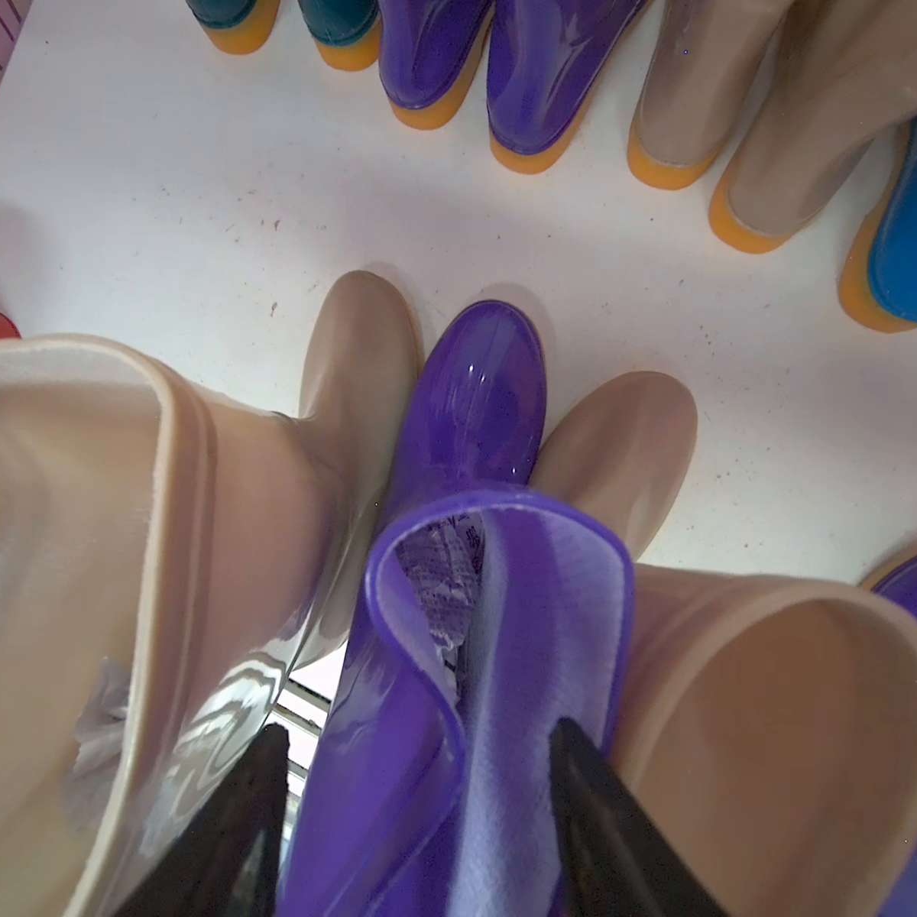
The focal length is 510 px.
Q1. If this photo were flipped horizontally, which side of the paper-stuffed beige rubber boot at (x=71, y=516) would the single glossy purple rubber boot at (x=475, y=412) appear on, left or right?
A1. Left.

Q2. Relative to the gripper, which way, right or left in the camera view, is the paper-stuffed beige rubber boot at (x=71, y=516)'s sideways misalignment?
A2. Left.

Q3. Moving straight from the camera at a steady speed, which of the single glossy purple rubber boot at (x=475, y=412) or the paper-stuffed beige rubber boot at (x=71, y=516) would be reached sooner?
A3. The paper-stuffed beige rubber boot.

